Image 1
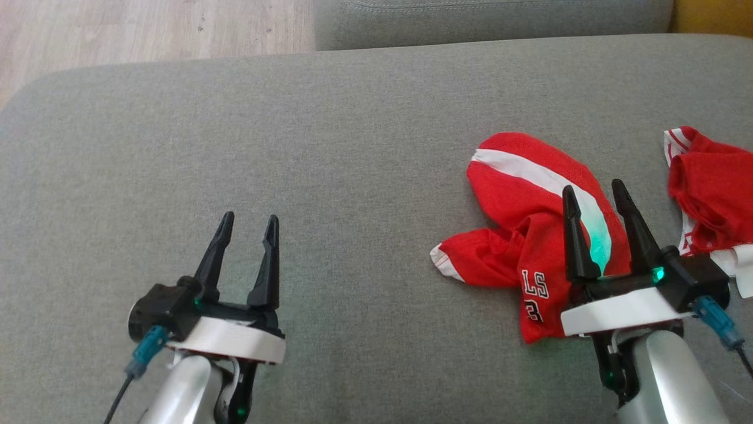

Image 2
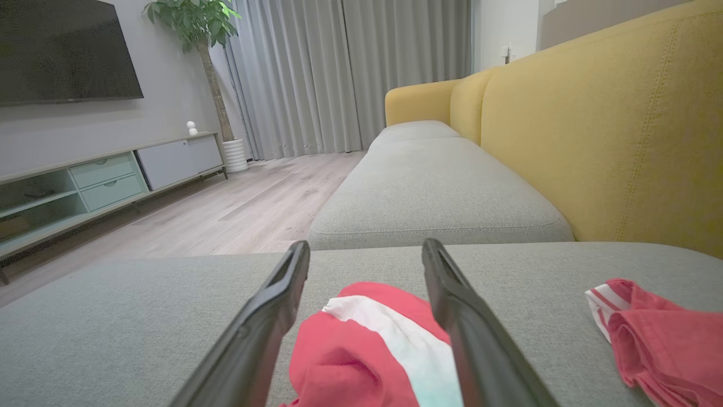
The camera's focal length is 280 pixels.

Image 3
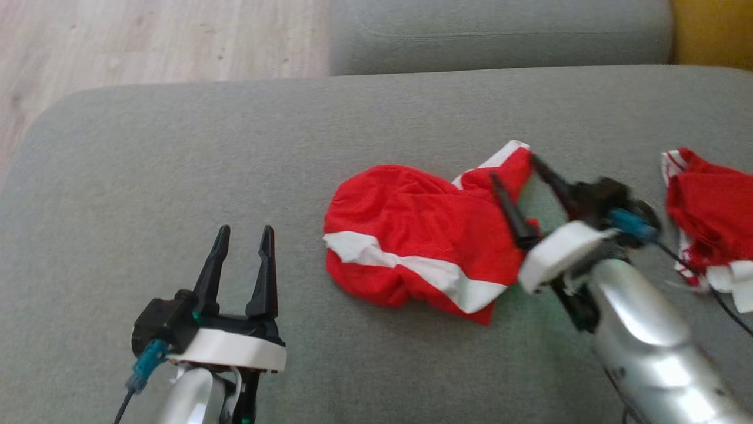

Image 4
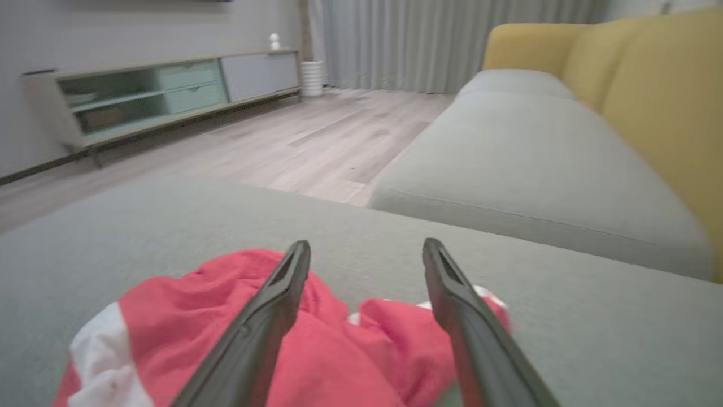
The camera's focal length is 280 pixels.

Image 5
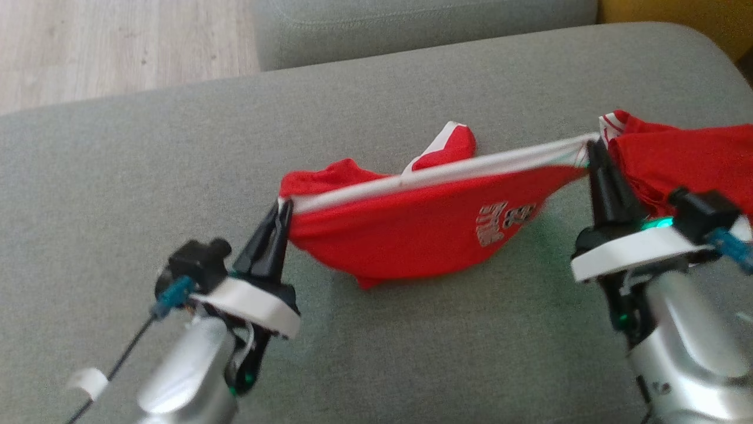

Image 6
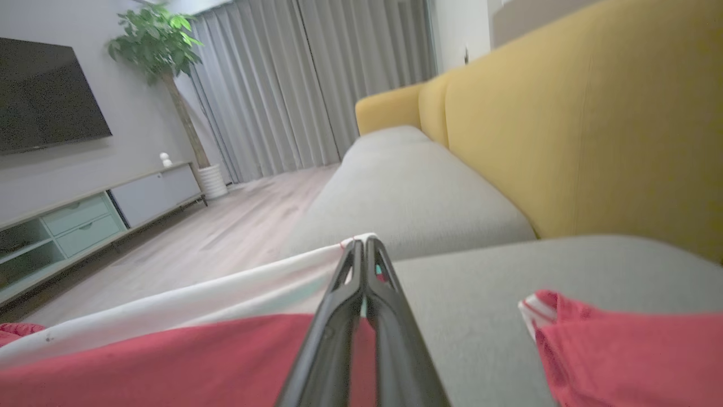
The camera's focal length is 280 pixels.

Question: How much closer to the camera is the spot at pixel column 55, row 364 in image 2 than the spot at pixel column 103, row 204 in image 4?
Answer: 0.16m

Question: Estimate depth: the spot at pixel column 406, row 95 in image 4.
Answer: 3.14m

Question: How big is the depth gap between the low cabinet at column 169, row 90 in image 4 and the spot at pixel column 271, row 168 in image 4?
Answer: 0.27m

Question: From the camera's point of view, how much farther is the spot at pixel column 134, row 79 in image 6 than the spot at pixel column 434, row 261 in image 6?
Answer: 2.21m

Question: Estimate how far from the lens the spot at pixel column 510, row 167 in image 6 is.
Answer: 0.65m

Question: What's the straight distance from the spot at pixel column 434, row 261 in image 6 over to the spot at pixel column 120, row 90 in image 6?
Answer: 3.37m

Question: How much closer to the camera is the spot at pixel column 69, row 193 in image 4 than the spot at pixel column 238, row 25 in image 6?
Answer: 1.84m

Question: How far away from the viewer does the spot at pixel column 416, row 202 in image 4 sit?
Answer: 0.50m

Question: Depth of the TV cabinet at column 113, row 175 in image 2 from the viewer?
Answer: 1.83m

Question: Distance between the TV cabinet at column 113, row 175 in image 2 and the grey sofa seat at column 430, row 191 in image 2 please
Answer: 2.21m

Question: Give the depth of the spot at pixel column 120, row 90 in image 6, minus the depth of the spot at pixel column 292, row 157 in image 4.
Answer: 0.85m

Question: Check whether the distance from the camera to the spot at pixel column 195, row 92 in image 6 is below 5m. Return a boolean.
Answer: true

